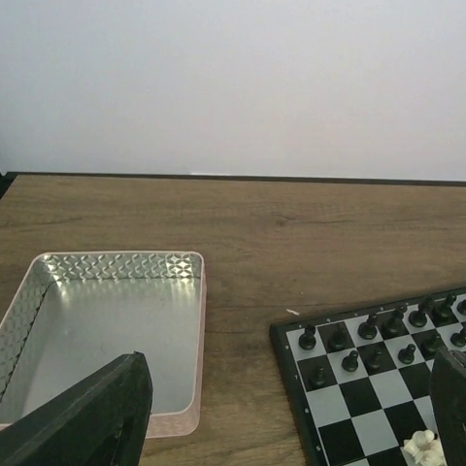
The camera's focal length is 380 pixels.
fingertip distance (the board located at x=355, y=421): 276mm.
